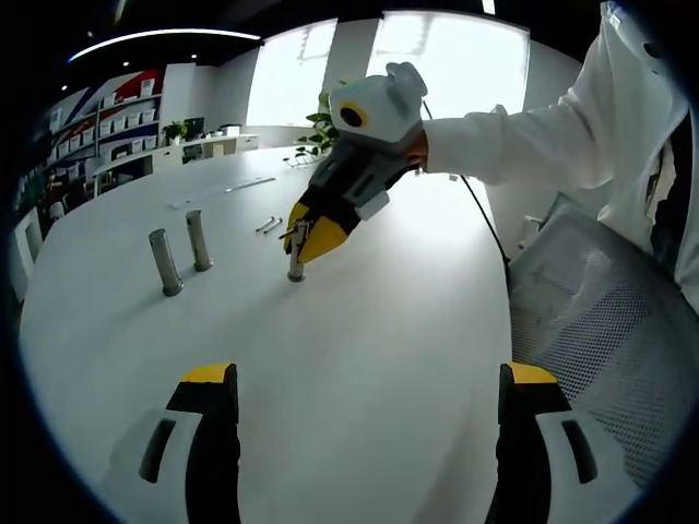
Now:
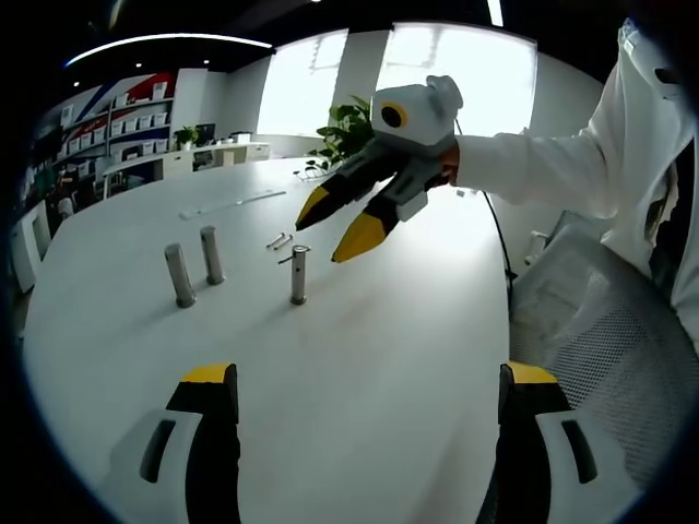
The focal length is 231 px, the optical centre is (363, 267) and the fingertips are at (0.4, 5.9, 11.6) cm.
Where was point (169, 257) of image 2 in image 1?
[154, 243]
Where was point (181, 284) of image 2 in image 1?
[167, 271]
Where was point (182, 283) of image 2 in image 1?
[168, 270]
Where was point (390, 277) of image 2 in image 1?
[383, 259]
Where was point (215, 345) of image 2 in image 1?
[206, 333]
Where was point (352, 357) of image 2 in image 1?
[349, 340]
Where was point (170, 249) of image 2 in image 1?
[155, 234]
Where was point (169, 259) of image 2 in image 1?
[154, 245]
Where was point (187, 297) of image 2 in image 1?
[173, 285]
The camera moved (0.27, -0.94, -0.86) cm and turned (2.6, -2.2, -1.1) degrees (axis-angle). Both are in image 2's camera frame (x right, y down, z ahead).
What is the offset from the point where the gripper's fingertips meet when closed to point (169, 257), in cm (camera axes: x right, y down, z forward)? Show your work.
Match in image 1: (154, 243)
Lens distortion: too large to triangulate
Estimated depth ≈ 16.1 cm
Right of the camera ≈ -18.3 cm
Down from the camera ≈ -0.9 cm
From the fingertips = (right, down, depth) − fingertips = (-18.3, -0.9, 16.1) − (0.4, 5.9, 11.6) = (-18.7, -6.8, 4.5) cm
Between the fingers? no
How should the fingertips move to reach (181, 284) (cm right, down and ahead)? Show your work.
Match in image 1: (167, 271)
Lens distortion: too large to triangulate
Estimated depth ≈ 18.1 cm
Right of the camera ≈ -18.4 cm
Down from the camera ≈ 1.7 cm
From the fingertips = (right, down, depth) − fingertips = (-18.4, 1.7, 18.1) − (0.4, 5.9, 11.6) = (-18.8, -4.2, 6.5) cm
Between the fingers? no
